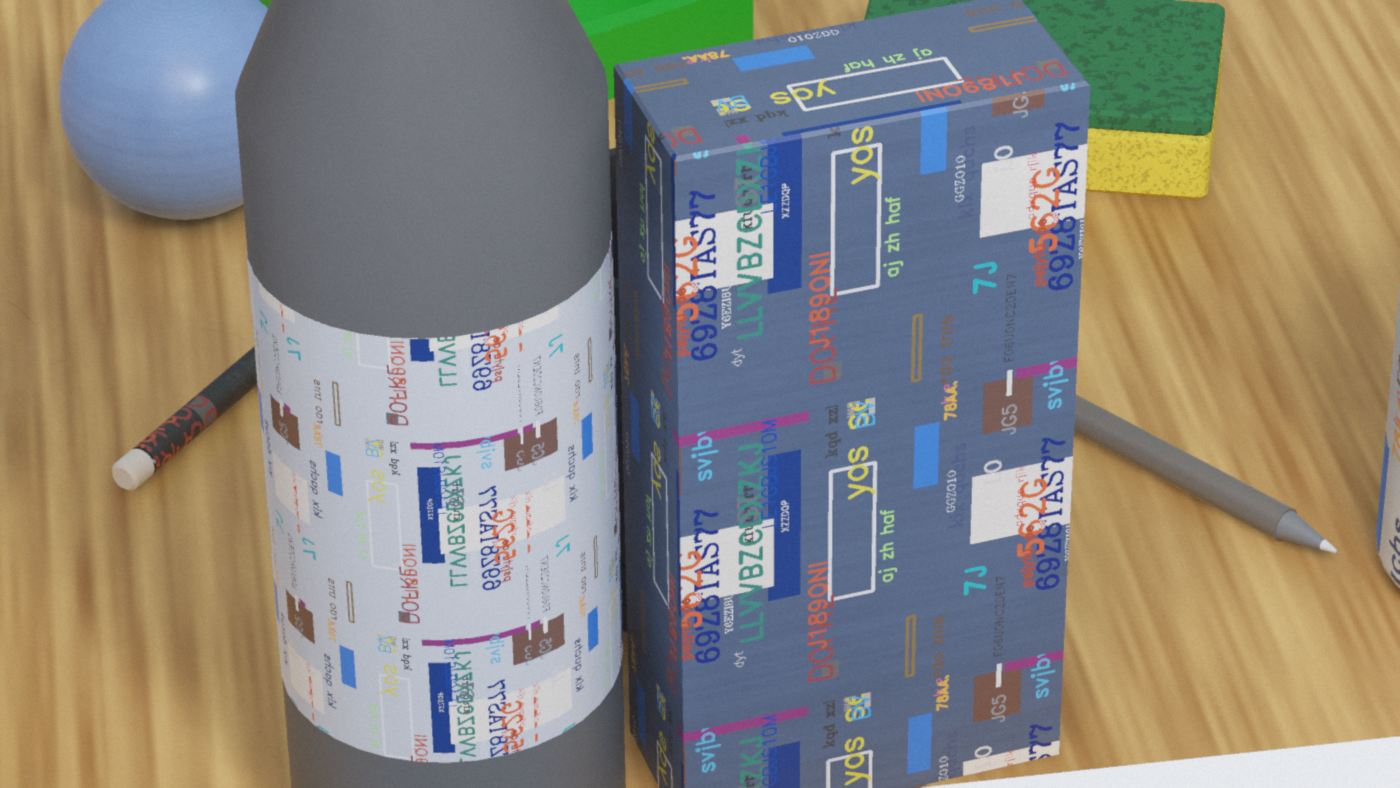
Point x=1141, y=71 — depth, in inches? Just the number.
47.6
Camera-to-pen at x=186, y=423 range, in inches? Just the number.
43.6
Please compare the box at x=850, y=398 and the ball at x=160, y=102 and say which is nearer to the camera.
box
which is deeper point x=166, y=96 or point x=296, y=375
point x=166, y=96
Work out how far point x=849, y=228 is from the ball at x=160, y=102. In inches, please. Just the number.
12.1
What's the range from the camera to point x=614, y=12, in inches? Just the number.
50.6
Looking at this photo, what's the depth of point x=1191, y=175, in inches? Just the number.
47.1
